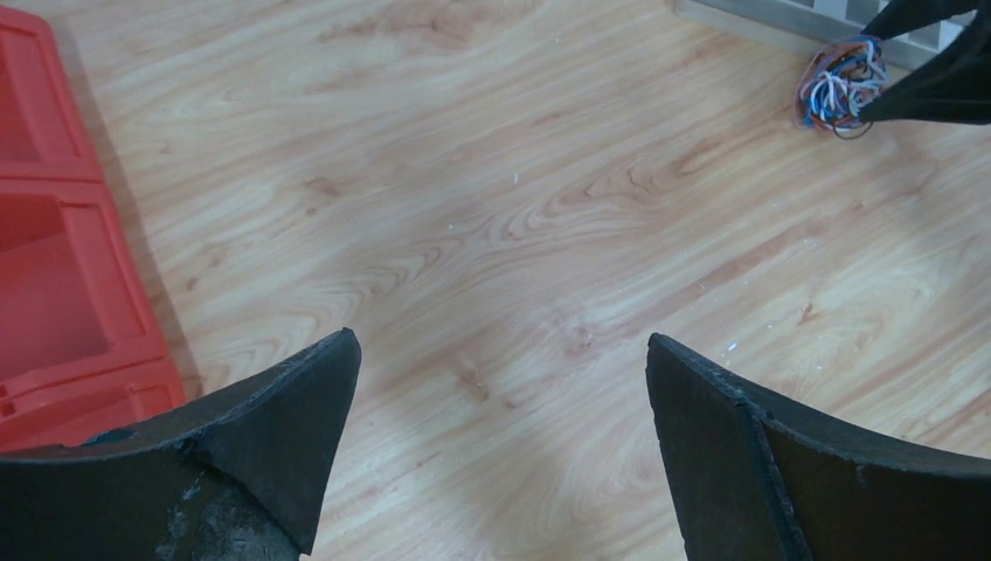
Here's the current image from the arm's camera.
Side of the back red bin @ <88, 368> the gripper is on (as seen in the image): right
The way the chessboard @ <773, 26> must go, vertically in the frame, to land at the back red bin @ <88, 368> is down.
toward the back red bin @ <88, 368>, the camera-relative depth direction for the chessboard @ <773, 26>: closer
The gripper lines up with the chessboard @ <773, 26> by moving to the right.
